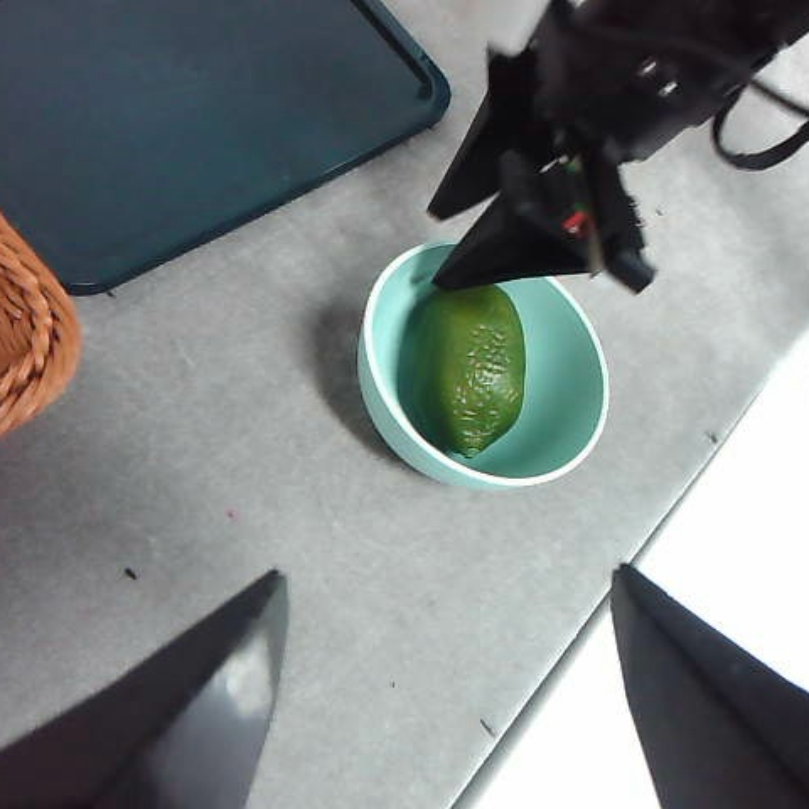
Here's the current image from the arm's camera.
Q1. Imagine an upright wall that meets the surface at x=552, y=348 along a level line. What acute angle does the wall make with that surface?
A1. 21°.

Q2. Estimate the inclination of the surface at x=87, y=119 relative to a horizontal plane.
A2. 1°.

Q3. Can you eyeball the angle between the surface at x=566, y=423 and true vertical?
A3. 25°.

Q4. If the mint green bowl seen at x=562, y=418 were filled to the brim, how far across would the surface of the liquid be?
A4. 11.3 cm.

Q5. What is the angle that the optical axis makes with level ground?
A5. 58°.

